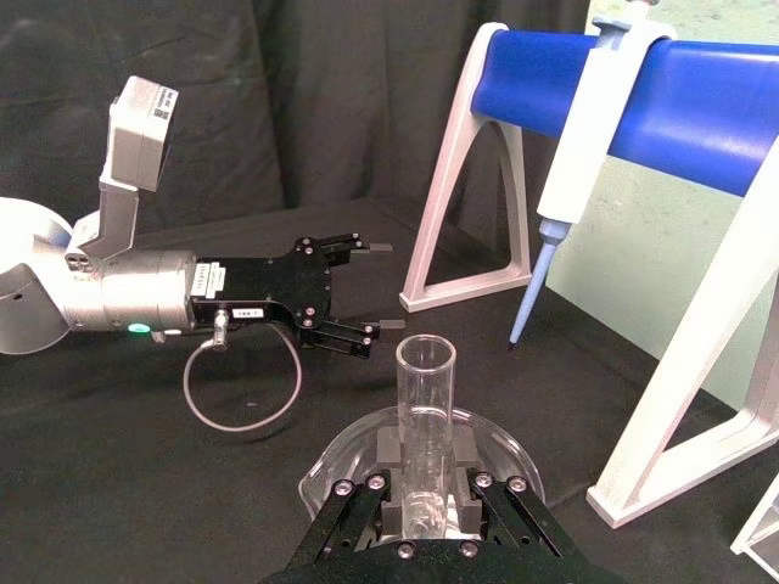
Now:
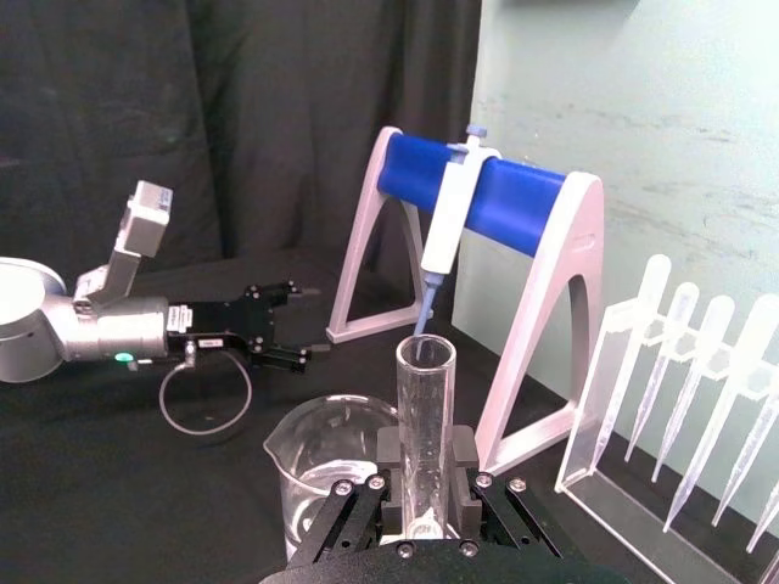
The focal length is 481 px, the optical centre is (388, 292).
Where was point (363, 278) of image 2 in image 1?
[445, 231]
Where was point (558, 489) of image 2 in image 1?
[737, 548]
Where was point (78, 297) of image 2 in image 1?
[71, 248]
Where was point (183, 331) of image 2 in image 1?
[211, 297]
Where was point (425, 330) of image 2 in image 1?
[523, 298]
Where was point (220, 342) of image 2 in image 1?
[261, 312]
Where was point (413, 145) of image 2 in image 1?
[525, 42]
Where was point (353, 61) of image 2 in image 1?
out of view
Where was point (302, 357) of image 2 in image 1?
[367, 335]
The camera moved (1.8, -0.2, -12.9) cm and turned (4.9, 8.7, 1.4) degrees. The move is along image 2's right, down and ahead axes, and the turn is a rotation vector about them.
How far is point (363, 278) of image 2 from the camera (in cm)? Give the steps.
In image 1: (445, 231)
Lens distortion: small
Without the rotation = (445, 231) rotated by (-4.9, -8.7, -1.4) degrees = (371, 272)
Shift in x = 371 - 363 = 8 px, too small to triangulate
Estimated depth ≈ 82.6 cm
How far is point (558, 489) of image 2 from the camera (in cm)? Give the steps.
In image 1: (737, 548)
Lens distortion: small
Without the rotation = (737, 548) rotated by (-4.9, -8.7, -1.4) degrees = (655, 569)
Shift in x = 655 - 558 = 97 px
Pixels from centre = 655 - 388 = 267 px
Depth = (focal length · move right - pixels from centre · move ahead) / shift = (481 · 1.8 - 267 · (-12.9)) / 97 = (865.8 - (-3444.3)) / 97 = 4310.1 / 97 = 44.4 cm
